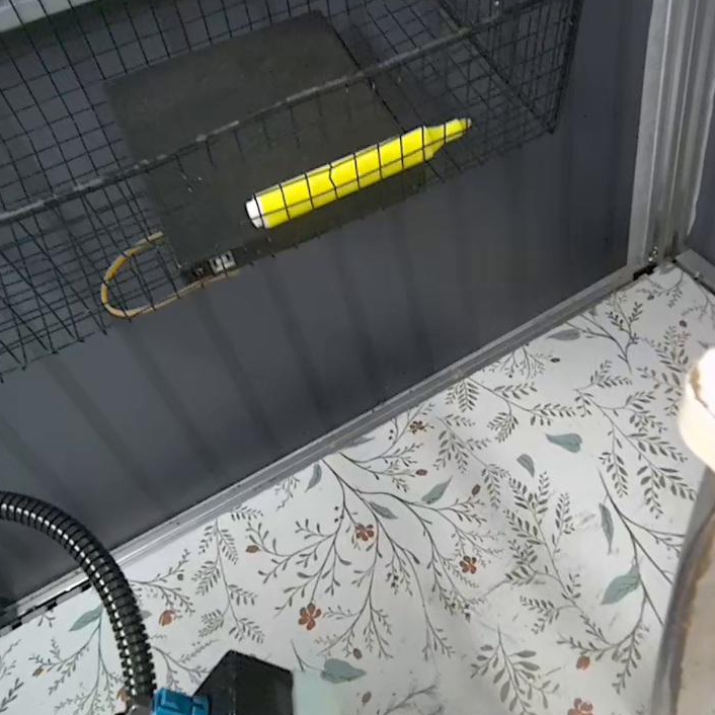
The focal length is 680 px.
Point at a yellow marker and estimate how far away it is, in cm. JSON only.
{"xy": [359, 171], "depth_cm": 33.6}
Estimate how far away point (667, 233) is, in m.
0.72
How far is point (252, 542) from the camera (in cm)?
56.4
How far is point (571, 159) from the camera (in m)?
0.62
